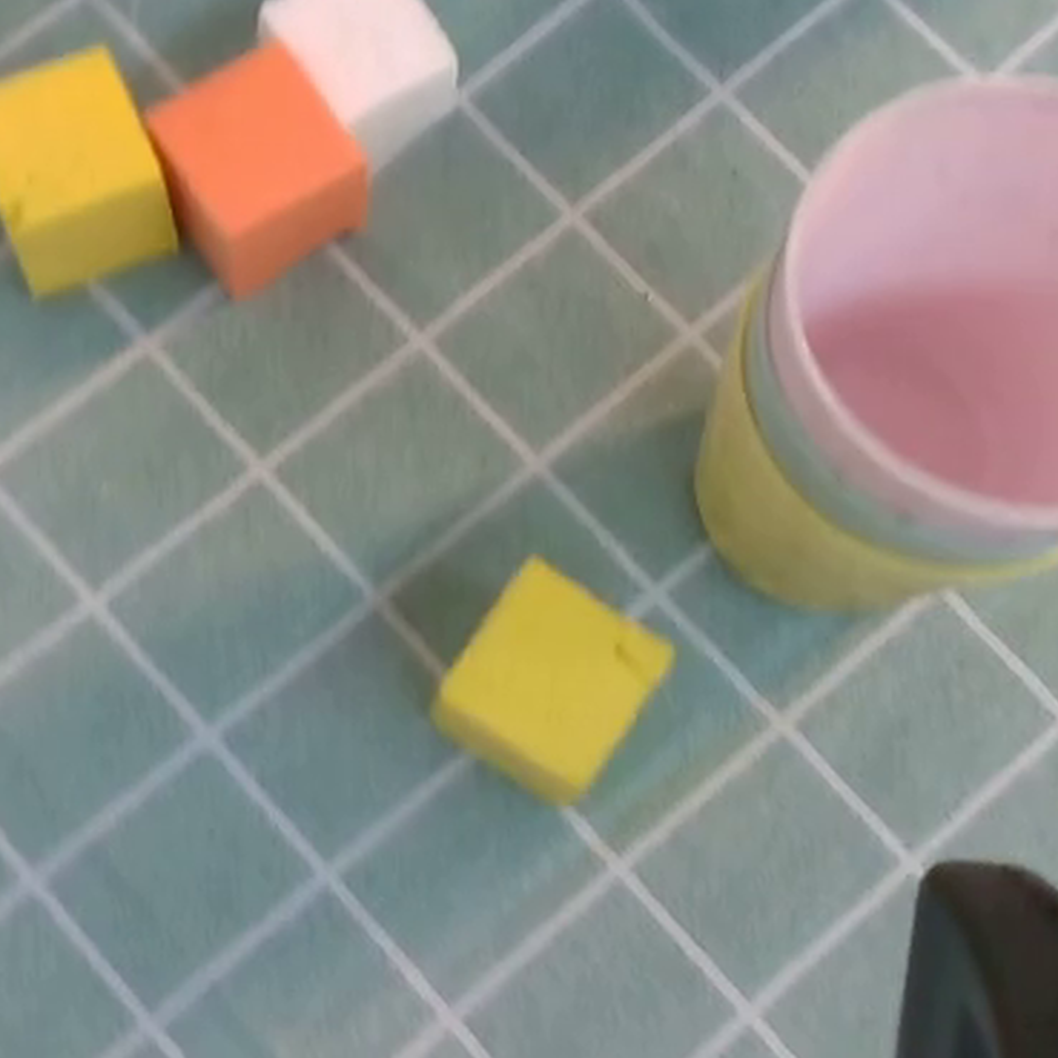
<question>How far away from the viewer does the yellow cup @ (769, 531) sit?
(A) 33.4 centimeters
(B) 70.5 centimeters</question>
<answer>A</answer>
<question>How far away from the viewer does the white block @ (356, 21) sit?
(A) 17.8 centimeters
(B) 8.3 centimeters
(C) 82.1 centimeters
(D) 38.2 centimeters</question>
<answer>D</answer>
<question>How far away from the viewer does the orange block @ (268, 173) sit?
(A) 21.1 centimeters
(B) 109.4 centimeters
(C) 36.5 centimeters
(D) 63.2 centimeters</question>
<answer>C</answer>
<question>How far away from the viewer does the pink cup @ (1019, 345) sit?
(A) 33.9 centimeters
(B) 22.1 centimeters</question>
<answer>A</answer>
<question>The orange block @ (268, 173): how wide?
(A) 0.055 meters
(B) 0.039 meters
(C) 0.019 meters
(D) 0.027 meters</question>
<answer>B</answer>
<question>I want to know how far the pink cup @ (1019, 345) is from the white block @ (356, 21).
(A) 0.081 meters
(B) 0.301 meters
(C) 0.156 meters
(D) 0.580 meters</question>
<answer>C</answer>
